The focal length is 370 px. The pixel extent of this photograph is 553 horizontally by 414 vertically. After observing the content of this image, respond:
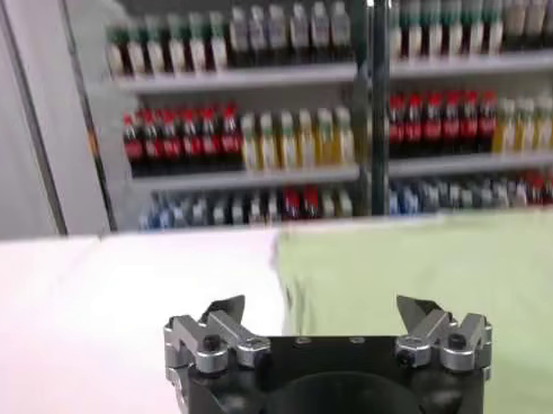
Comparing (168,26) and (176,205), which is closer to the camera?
(168,26)

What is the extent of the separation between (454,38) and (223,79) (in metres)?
0.778

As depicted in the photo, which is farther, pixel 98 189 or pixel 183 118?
pixel 98 189

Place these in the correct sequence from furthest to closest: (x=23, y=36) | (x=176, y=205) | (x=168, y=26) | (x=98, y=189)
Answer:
1. (x=98, y=189)
2. (x=23, y=36)
3. (x=176, y=205)
4. (x=168, y=26)

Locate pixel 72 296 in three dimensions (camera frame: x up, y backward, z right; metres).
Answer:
(-0.106, -0.452, -0.241)

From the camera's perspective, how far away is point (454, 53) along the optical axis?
1.218 m

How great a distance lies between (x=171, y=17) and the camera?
1245 millimetres

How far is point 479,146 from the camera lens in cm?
133.3

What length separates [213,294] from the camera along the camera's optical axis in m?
0.432

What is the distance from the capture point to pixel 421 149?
133.5 centimetres

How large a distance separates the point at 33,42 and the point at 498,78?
204.3cm

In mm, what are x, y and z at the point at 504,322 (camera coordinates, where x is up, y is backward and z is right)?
(-115, -351, 226)

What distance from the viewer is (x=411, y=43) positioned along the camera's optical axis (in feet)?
3.975

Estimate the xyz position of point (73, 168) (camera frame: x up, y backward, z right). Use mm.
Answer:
(209, -2078, -1094)

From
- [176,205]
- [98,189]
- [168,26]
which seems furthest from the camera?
[98,189]

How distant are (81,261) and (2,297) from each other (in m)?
0.093

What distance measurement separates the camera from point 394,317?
1.225ft

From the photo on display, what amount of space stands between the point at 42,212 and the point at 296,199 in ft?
5.291

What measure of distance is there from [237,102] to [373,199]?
61.4cm

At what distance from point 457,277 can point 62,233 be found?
7.245 ft

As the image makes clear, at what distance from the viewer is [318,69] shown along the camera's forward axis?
1.248 meters

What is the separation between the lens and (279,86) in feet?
4.426

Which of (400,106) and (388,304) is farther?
(400,106)
